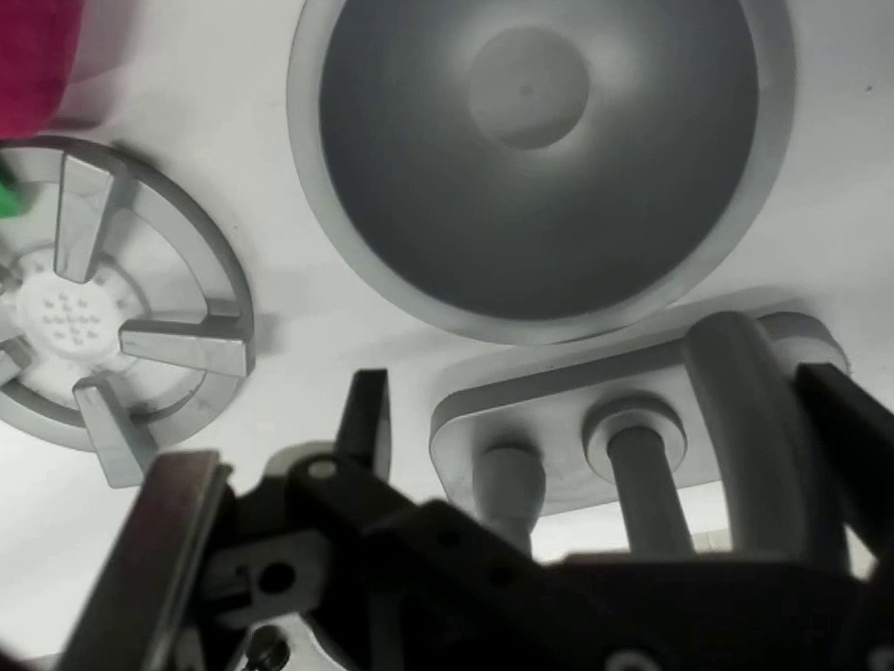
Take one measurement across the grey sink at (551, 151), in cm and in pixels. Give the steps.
Actual span: about 16.0 cm
Endpoints: (292, 151), (785, 151)
Span in pixels = 785 - 292 = 493 px
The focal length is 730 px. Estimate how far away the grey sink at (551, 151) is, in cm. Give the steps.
Distance = focal length * actual span / span in pixels = 730 * 16.0 / 493 = 23.7 cm
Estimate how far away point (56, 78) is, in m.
0.22
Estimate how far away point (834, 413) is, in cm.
14.4
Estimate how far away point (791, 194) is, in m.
0.25
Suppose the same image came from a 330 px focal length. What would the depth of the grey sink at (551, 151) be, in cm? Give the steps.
Distance = focal length * actual span / span in pixels = 330 * 16.0 / 493 = 10.7 cm
